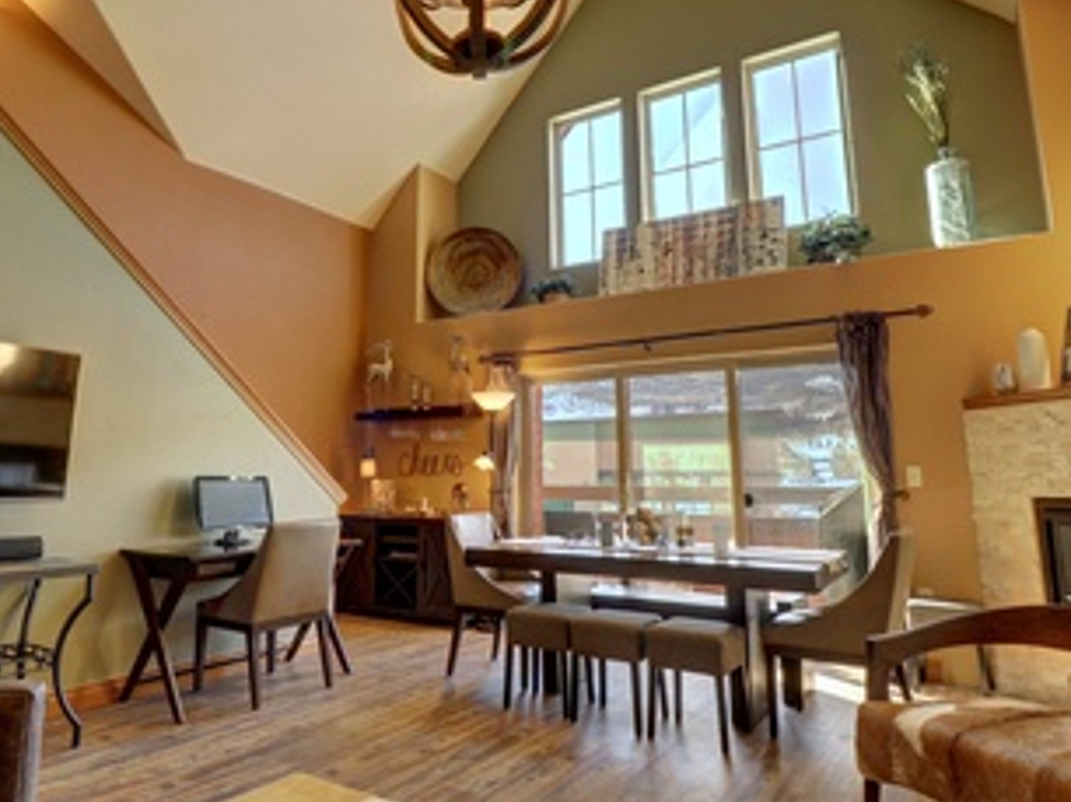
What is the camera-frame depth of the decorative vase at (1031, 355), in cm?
399.8
